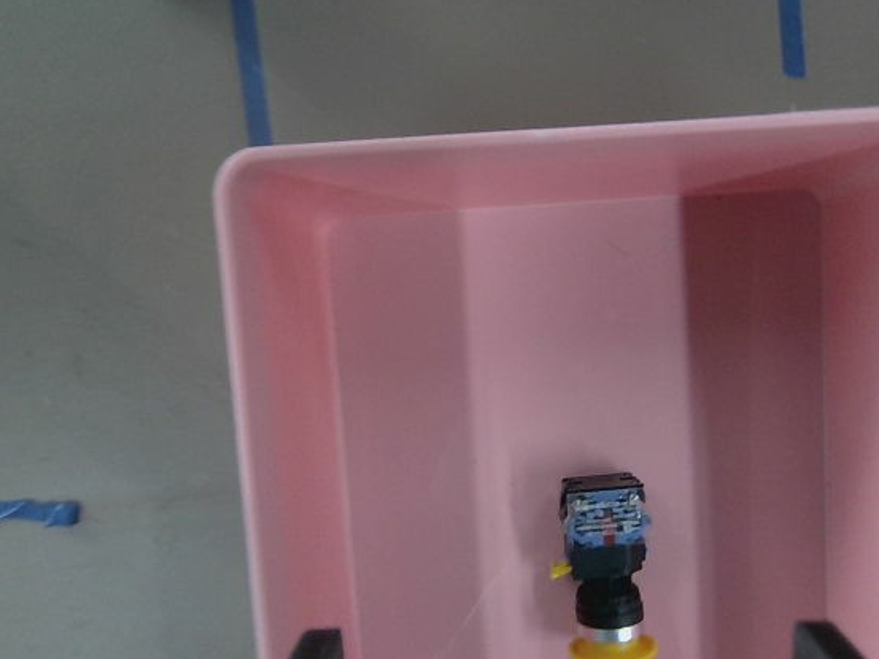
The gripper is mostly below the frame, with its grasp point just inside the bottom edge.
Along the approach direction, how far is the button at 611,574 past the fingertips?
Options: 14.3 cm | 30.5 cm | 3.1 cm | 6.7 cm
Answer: 14.3 cm
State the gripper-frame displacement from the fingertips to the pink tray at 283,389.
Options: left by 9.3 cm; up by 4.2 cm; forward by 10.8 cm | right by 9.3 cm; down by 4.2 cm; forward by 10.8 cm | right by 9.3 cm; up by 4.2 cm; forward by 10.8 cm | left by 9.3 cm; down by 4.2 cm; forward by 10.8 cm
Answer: left by 9.3 cm; up by 4.2 cm; forward by 10.8 cm
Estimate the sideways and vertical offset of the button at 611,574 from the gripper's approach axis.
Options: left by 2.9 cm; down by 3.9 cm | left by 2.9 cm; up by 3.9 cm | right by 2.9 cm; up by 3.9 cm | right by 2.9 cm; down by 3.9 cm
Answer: right by 2.9 cm; down by 3.9 cm
